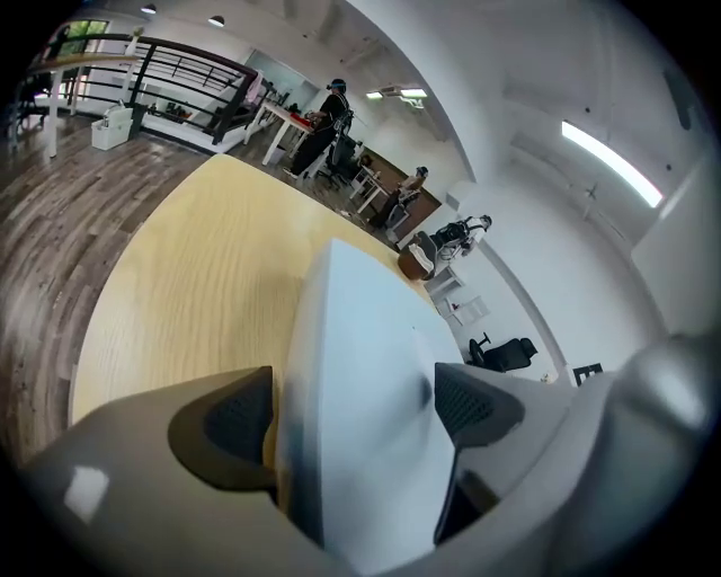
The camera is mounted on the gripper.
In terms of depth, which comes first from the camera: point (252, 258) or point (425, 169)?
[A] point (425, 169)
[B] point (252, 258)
[B] point (252, 258)
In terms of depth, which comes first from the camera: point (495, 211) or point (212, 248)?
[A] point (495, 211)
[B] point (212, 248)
[B] point (212, 248)
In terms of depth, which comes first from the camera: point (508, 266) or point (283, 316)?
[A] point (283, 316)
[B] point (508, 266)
[A] point (283, 316)
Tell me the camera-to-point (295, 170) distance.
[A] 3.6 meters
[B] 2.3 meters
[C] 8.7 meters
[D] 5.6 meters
[B] 2.3 meters
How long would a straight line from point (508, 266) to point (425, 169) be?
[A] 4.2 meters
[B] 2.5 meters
[B] 2.5 meters
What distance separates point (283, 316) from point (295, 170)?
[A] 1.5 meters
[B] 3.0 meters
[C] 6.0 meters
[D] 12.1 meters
[B] 3.0 meters
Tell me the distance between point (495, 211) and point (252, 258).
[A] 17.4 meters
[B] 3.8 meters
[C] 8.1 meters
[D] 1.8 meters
[B] 3.8 meters
